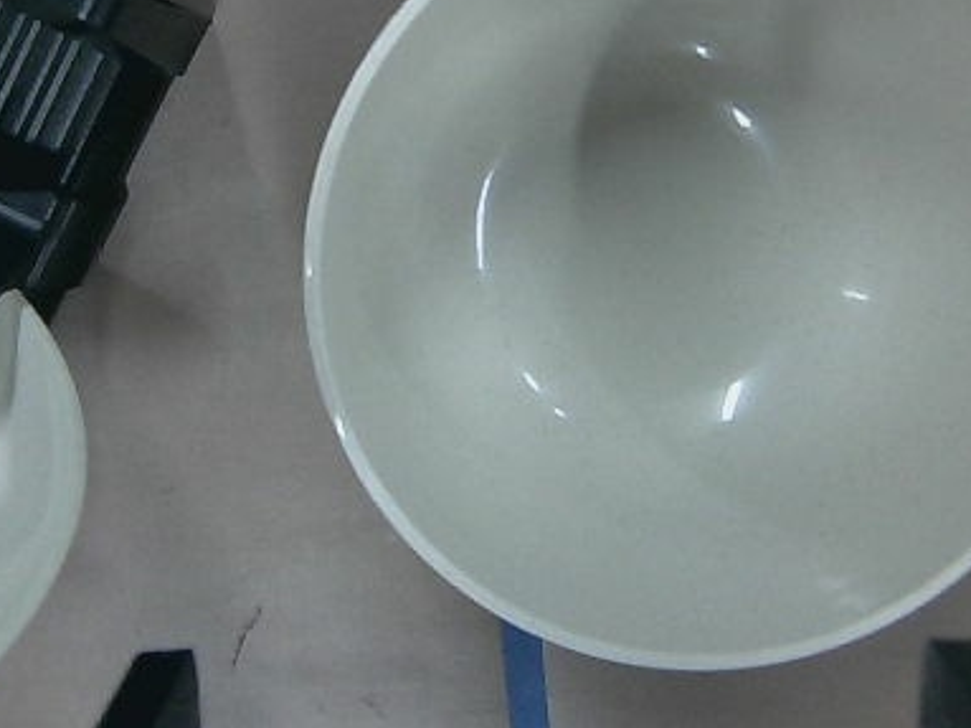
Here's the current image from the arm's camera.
Operator: How far does the bowl at (711, 257) lie from the point of view of this shot?
(A) 28.8 centimetres
(B) 53.8 centimetres
Robot: (A) 28.8 centimetres
Operator: Which way is the bowl at (711, 257) from the fingertips, left or right, and how far?
(A) 4.8 centimetres to the left
(B) 4.8 centimetres to the right
Robot: (B) 4.8 centimetres to the right
Operator: Q: Based on the wrist camera image, which vertical direction must the end effector shift to point directly at the bowl at (711, 257)?
(A) down
(B) up
Robot: (B) up
